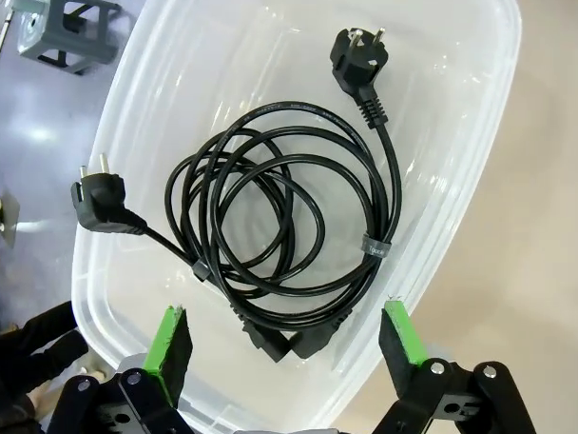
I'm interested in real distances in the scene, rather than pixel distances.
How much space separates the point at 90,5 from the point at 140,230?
1.64 metres

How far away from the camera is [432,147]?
24.9cm

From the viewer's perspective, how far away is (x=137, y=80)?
0.20 metres

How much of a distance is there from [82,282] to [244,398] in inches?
8.30

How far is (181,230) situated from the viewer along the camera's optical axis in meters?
0.28

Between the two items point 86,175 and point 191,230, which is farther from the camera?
point 191,230

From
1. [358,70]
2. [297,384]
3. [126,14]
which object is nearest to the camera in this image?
[358,70]

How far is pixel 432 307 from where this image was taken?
265 mm

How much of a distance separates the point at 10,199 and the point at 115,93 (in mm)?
2418

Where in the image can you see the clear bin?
(458, 180)

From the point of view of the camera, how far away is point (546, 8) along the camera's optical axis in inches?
7.71

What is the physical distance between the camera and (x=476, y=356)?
25.6cm

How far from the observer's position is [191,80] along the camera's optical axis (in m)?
0.24

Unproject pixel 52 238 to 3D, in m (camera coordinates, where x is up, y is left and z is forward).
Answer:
(-0.119, 1.382, 1.687)

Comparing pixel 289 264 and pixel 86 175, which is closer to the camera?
pixel 86 175

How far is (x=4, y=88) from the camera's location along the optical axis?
176.1cm

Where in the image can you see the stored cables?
(286, 226)

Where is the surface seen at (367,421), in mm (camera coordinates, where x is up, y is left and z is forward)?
(-202, -79, 295)

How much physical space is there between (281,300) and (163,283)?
0.372ft
